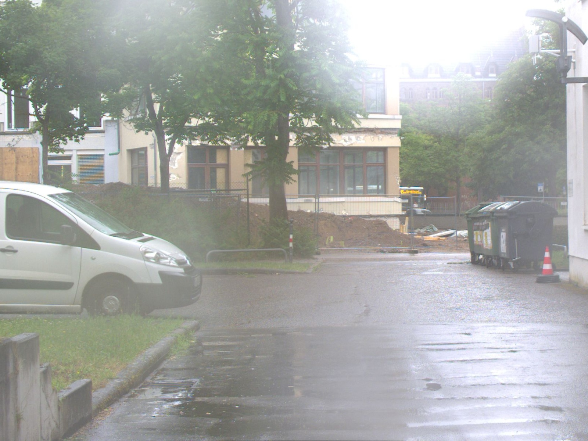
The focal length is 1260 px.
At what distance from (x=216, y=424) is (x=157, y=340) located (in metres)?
4.09

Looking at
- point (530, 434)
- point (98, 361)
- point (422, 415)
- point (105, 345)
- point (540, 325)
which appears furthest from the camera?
point (540, 325)

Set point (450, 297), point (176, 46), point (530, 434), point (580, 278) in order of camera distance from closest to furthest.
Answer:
point (530, 434)
point (450, 297)
point (580, 278)
point (176, 46)

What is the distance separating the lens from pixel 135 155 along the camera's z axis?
64489 mm

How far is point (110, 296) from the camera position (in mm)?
16005

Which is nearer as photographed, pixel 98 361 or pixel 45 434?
pixel 45 434

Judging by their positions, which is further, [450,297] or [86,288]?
[450,297]

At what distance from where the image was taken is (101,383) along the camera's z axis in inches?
404

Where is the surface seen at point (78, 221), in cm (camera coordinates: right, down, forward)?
(-272, 2, 1597)

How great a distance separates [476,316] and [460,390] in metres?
5.89

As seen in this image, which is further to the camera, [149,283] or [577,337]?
[149,283]

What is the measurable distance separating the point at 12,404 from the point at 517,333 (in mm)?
8427

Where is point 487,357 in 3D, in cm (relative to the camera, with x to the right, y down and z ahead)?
(193, 135, 1251)

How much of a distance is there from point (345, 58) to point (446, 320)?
1711 cm

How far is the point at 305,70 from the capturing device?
1216 inches

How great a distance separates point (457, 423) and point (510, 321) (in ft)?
21.9

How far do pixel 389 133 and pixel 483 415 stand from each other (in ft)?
183

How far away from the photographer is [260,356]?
1305 centimetres

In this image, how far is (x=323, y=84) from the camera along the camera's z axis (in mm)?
30887

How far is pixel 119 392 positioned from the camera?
10134 millimetres

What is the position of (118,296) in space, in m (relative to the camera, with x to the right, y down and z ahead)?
(-2.22, 0.96, 15.98)

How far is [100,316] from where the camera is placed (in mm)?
15208

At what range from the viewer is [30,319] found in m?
15.0
